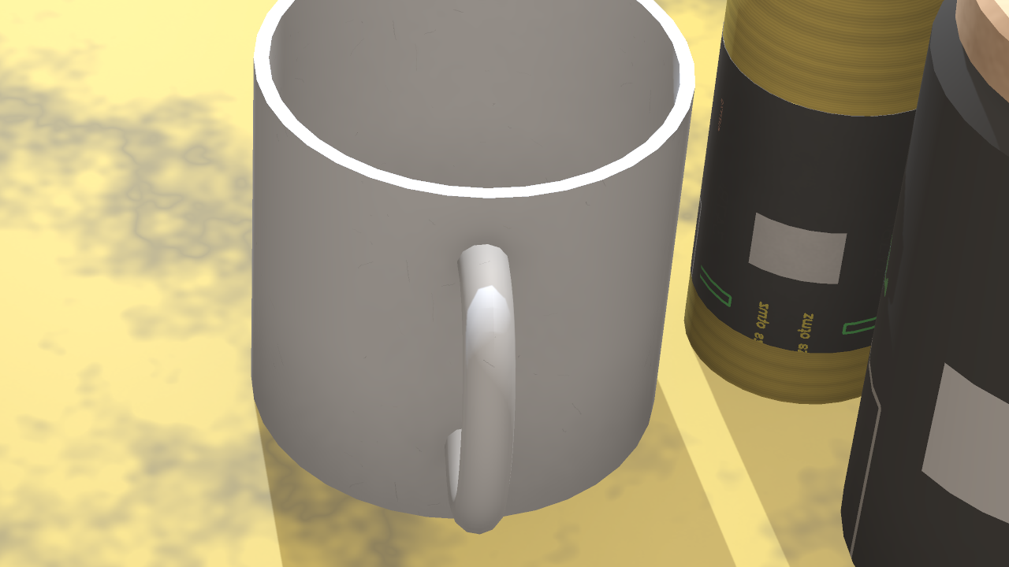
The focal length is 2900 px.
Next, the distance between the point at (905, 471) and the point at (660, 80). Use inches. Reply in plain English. Measured in 3D, the distance from the point at (905, 471) to the point at (660, 80) is 3.9 inches.
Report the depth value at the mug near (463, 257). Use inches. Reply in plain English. The distance between the lens and the mug near (463, 257) is 21.7 inches.
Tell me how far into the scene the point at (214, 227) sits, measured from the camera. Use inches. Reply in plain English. The estimated depth of the point at (214, 227) from the camera is 26.2 inches.
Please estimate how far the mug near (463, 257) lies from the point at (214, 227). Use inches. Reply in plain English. The segment joining the mug near (463, 257) and the point at (214, 227) has a length of 5.1 inches.
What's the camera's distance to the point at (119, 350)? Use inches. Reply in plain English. Along the camera's viewing axis, the point at (119, 350) is 24.9 inches out.
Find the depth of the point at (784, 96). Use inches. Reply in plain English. The distance from the camera to the point at (784, 96) is 23.0 inches.
